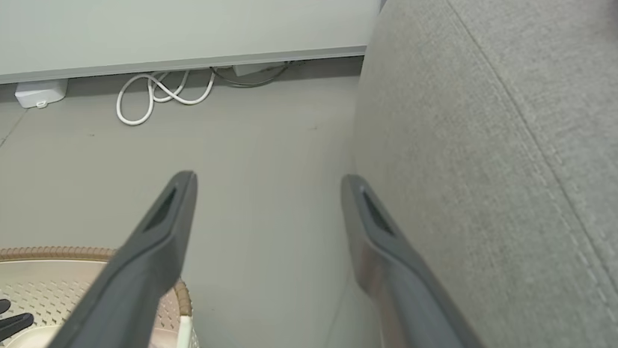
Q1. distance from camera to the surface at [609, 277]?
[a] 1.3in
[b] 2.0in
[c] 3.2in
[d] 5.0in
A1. [d] 5.0in

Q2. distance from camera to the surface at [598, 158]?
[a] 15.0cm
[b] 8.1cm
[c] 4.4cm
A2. [a] 15.0cm

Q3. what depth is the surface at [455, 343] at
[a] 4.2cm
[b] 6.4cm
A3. [b] 6.4cm

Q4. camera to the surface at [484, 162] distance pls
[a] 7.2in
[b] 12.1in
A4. [a] 7.2in

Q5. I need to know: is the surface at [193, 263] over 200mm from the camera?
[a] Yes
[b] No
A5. [a] Yes

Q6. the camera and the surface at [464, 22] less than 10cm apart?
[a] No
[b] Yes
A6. [a] No

